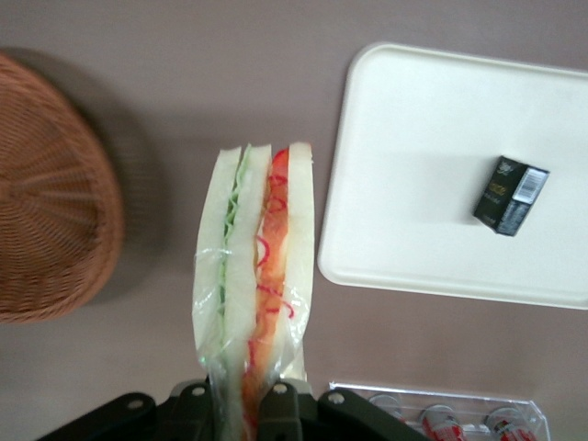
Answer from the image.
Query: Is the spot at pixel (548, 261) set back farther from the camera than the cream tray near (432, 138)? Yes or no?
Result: Yes
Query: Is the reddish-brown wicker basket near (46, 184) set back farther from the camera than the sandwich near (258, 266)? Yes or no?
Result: Yes
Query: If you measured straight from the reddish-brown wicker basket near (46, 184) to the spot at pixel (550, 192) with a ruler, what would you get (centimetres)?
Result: Straight line: 55.9 cm.
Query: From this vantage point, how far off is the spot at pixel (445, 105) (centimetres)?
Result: Somewhere near 36.6 cm.
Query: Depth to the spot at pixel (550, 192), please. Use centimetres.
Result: Looks like 40.2 cm.
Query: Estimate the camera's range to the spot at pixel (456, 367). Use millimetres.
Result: Estimated at 499 mm.
